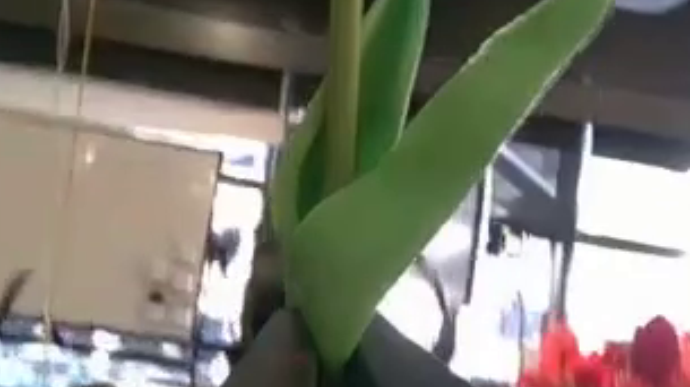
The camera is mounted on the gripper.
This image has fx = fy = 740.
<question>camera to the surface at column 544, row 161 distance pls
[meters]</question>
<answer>3.993</answer>
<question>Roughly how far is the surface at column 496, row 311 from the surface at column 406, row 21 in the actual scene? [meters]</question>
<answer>3.776</answer>
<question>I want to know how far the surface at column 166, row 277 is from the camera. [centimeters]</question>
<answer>314.3</answer>
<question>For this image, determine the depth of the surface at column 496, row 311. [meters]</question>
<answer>3.773</answer>
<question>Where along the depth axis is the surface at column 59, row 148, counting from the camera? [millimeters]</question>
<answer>3130</answer>
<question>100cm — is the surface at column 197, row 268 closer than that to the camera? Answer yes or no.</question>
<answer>no</answer>
